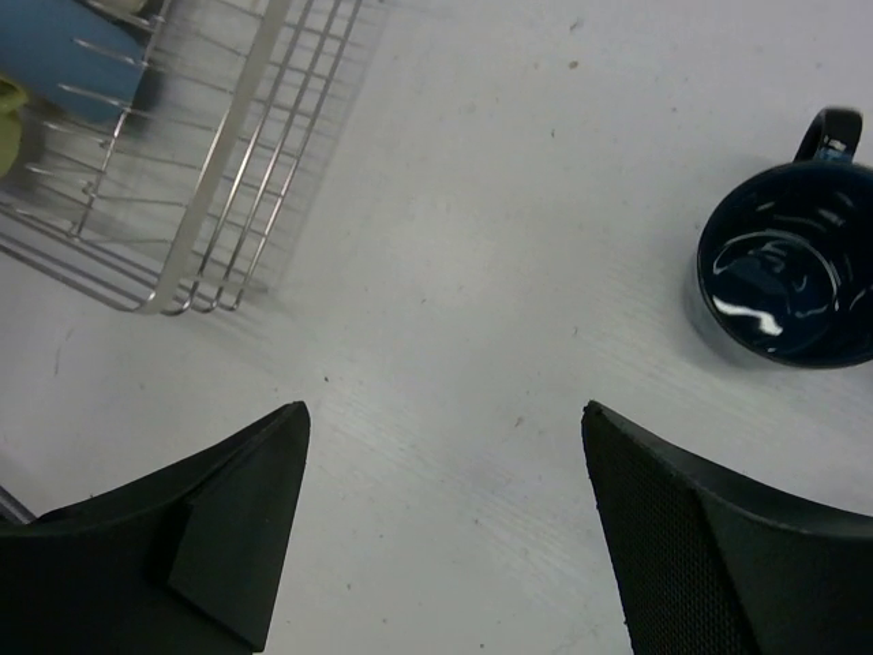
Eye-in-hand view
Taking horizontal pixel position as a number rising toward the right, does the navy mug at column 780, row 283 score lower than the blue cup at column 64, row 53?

no

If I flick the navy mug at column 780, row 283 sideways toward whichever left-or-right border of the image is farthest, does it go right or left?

left

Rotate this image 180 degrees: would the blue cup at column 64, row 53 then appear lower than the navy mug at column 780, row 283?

yes

